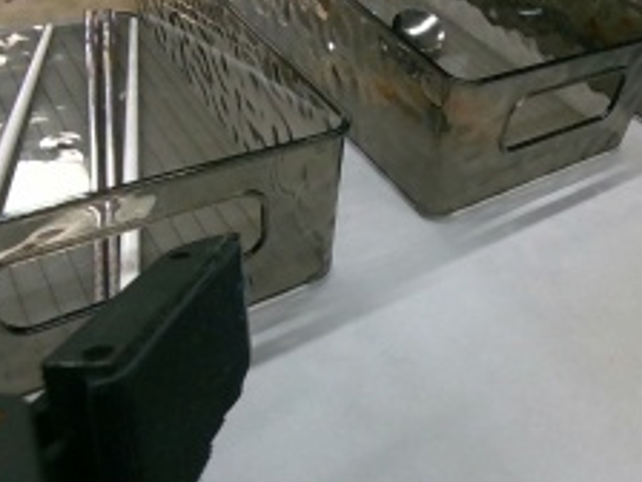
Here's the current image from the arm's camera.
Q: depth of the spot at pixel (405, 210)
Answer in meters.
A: 0.301 m
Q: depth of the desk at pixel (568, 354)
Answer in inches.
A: 9.5 in
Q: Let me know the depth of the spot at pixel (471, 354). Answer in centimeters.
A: 24.1 cm
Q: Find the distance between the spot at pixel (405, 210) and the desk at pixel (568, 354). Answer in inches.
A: 4.1 in
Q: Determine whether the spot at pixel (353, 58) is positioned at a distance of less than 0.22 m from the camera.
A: No
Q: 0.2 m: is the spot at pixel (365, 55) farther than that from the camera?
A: Yes
